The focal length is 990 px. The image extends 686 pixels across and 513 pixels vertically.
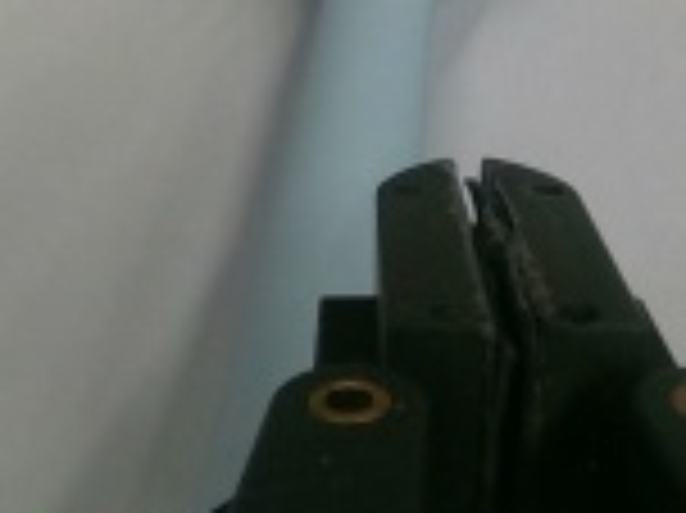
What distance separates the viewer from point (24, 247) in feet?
0.58

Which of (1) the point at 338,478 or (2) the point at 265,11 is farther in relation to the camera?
(2) the point at 265,11

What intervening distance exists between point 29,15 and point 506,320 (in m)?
0.14

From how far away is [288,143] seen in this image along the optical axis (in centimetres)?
16.8

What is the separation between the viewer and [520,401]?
2.99 inches

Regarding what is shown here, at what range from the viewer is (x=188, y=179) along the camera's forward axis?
7.09 inches

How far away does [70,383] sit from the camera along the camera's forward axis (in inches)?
6.67

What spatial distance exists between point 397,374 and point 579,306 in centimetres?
1.6

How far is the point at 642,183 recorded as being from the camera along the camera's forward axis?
177mm

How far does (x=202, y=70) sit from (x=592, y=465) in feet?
0.43

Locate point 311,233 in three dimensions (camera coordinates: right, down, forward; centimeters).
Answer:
(-0.5, -0.4, 15.0)

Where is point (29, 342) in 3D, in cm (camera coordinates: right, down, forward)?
(-5.3, 1.4, 17.2)

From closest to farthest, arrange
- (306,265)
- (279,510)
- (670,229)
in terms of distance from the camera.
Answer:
1. (279,510)
2. (306,265)
3. (670,229)

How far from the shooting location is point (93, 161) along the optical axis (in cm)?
18.2

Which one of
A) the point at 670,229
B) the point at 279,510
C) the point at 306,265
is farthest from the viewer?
the point at 670,229

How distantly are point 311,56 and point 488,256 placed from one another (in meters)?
0.10

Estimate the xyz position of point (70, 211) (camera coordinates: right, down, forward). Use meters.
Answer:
(-0.049, -0.008, 0.179)

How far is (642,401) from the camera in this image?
0.07 meters

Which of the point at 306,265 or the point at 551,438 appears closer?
the point at 551,438

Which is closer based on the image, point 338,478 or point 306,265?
point 338,478

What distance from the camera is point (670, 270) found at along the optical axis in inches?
6.78

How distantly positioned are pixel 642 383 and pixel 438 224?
0.02 meters

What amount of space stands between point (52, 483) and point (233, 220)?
0.05 m
